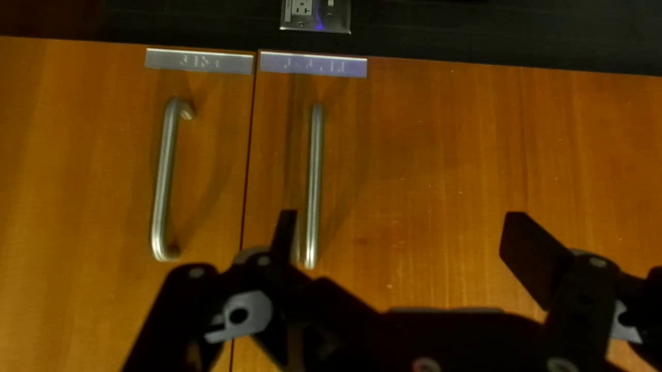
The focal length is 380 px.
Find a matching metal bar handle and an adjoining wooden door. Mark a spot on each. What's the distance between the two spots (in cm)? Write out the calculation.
Matching metal bar handle: pixel (163, 181), depth ≈ 22.0 cm
Adjoining wooden door: pixel (77, 155), depth ≈ 25.4 cm
Difference in the image plane ≈ 7.4 cm
Depth difference = 25.4 - 22.0 = 3.4 cm
Total distance = sqrt(difference in the image plane^2 + depth difference^2) = sqrt(7.4^2 + 3.4^2) = 8.1 cm
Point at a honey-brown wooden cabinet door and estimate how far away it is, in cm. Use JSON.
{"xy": [445, 170], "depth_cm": 26.0}
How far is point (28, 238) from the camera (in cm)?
24.2
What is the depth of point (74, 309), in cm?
23.5
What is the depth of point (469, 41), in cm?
61.8
